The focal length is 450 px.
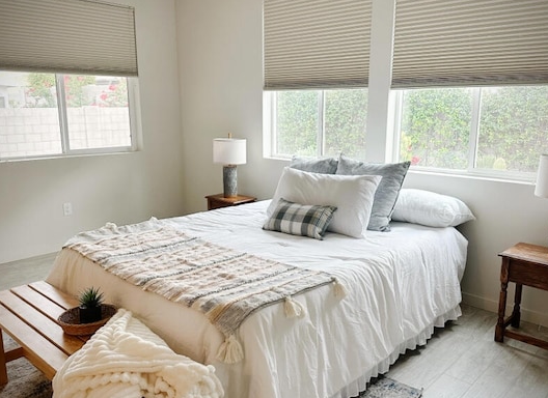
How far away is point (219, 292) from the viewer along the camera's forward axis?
1.87m

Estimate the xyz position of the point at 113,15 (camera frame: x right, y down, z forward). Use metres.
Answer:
(-1.61, -1.85, 4.53)

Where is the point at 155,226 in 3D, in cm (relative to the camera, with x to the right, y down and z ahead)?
(-79, 18, 299)

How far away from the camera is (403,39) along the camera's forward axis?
10.7 feet

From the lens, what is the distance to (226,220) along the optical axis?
321 cm

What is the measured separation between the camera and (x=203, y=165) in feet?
16.7

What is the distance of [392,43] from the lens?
332 centimetres

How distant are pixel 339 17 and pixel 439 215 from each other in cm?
181

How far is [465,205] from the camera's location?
3058 mm

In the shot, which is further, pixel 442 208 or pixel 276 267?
pixel 442 208

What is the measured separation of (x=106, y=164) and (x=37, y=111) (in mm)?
793

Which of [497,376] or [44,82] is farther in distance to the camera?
[44,82]

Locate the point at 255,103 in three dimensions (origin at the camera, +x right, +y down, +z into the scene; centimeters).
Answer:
(-18, -93, 438)

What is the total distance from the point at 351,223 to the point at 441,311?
777 mm

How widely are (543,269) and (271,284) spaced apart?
1.59m

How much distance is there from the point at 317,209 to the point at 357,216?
0.83 feet

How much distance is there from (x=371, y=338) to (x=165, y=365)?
107 centimetres

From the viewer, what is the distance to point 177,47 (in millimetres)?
5085

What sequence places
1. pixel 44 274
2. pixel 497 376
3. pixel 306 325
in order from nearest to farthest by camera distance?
pixel 306 325
pixel 497 376
pixel 44 274

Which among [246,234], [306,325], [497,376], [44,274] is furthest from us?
[44,274]

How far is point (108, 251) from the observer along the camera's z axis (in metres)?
2.46

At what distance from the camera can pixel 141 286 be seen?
6.57ft

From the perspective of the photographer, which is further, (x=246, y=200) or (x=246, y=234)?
(x=246, y=200)
